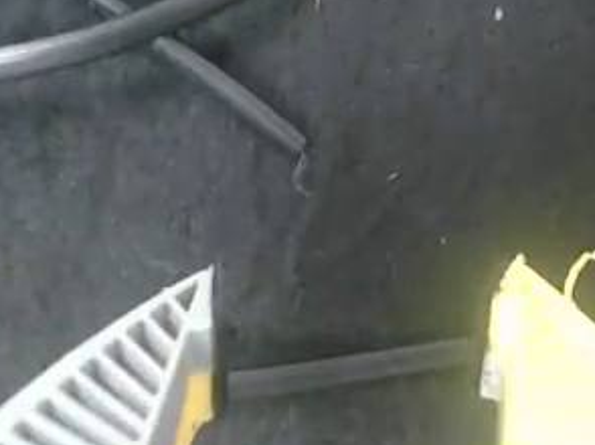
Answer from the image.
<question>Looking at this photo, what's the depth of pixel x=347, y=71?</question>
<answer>About 15.0 cm.</answer>
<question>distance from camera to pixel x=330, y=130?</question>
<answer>About 15.1 cm.</answer>
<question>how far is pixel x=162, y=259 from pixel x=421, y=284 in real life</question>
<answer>About 4.3 cm.</answer>
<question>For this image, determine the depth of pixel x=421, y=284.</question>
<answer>About 15.2 cm.</answer>
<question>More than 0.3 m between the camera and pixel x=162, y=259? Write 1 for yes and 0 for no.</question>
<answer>0</answer>
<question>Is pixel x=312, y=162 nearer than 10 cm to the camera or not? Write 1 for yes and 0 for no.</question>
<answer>0</answer>
